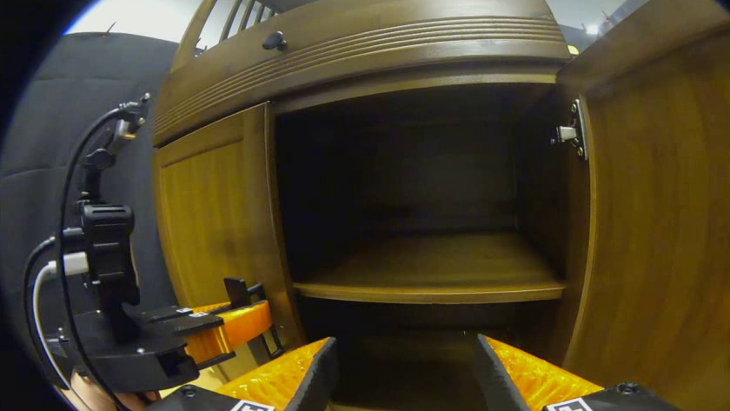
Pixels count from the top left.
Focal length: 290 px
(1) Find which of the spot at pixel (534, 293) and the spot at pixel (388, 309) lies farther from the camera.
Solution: The spot at pixel (388, 309) is the more distant one.
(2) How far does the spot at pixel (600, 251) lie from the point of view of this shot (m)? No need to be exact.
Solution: It's 0.14 meters away.
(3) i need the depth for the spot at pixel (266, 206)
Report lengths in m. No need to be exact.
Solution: Roughly 0.26 meters.
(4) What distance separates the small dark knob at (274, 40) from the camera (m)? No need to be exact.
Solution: Around 0.23 meters.
